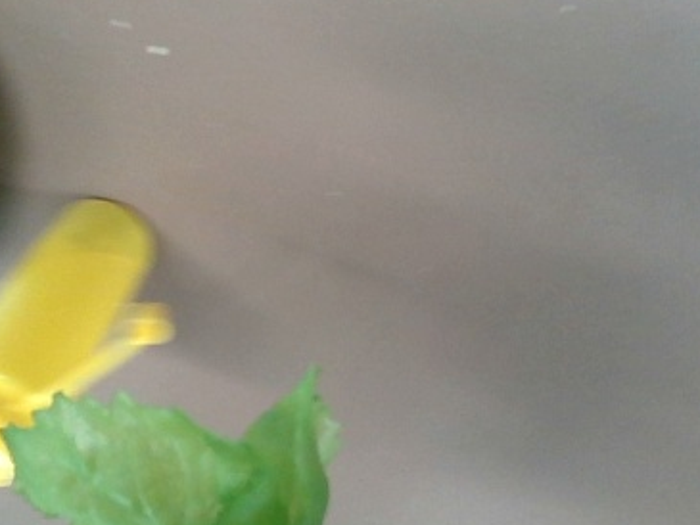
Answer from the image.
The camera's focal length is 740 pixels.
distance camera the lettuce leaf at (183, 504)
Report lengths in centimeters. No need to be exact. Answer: Somewhere near 14 cm.
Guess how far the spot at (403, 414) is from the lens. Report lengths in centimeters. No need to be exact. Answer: About 41 cm.
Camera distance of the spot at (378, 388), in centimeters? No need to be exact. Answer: About 40 cm from the camera.
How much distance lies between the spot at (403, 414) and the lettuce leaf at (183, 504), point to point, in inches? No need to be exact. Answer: Estimated: 11 in.
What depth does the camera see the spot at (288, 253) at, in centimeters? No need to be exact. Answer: Somewhere near 36 cm.
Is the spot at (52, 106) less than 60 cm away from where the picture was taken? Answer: yes
